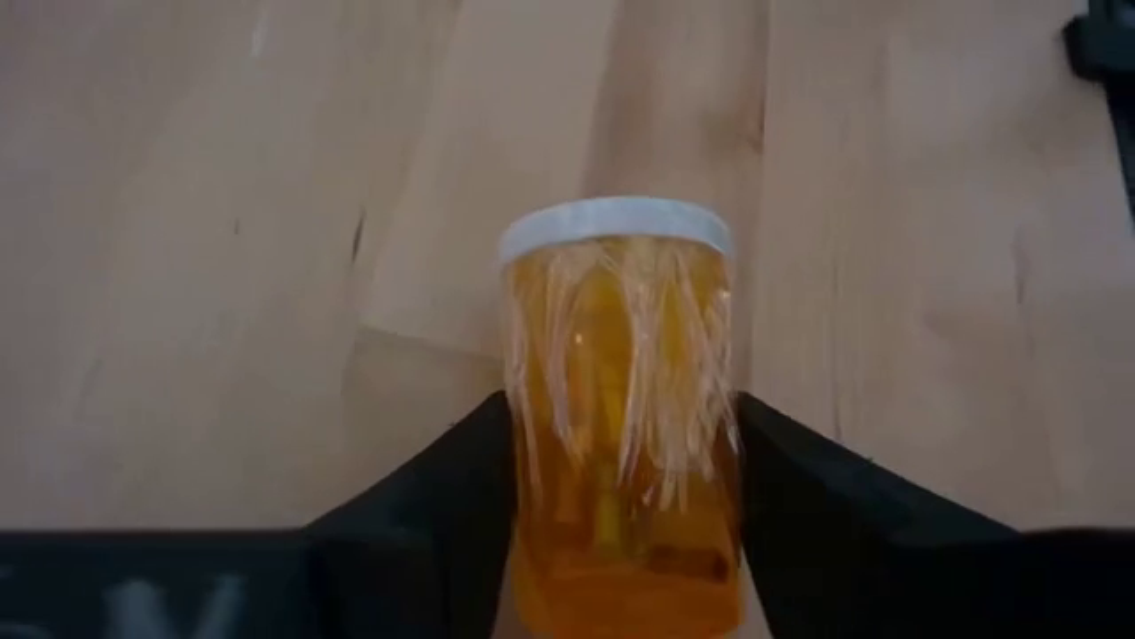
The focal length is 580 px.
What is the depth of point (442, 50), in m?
0.15
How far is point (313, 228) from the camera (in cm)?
12.7
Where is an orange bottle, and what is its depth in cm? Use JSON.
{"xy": [619, 409], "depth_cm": 8.8}
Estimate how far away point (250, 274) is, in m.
0.12
